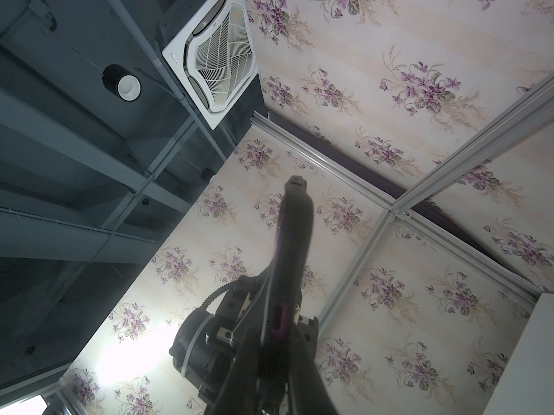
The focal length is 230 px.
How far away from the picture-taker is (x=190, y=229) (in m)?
0.786

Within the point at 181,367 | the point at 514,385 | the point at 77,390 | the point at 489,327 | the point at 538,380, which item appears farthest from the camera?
the point at 77,390

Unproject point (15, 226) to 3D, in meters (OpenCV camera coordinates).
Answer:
(-1.878, 0.125, 1.597)

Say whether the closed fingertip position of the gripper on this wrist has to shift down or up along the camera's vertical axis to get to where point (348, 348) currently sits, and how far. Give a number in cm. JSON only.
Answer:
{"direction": "down", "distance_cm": 32.3}

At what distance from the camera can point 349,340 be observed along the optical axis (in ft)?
2.220

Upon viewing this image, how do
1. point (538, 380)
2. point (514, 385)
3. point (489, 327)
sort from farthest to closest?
point (489, 327)
point (514, 385)
point (538, 380)

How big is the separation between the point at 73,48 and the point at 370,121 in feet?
7.795

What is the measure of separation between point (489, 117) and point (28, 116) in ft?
7.060

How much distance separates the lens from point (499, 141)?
1.114 feet

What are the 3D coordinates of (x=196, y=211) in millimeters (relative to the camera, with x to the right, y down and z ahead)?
(-280, 13, 799)

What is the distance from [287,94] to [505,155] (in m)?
0.534

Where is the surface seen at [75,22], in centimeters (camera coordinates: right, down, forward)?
(-152.5, -130.3, 168.9)

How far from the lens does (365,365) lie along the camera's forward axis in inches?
25.90

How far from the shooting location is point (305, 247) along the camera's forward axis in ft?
0.259

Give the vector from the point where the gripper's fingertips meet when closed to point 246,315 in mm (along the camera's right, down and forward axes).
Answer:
(-28, 49, 134)

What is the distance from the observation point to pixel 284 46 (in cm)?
57.6

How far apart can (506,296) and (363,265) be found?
1.241 feet

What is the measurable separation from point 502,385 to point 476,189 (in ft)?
1.378

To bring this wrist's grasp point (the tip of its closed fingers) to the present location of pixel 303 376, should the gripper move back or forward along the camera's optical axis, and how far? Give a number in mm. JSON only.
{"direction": "back", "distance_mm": 27}

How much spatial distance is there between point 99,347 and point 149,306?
0.189 meters

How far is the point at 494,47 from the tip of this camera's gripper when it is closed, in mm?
461

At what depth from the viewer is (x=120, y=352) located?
710 millimetres

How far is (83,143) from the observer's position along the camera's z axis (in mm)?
1718

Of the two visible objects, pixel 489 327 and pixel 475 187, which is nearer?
pixel 475 187

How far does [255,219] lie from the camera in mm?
779

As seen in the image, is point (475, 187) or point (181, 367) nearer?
point (181, 367)

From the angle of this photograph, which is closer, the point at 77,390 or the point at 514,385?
the point at 514,385
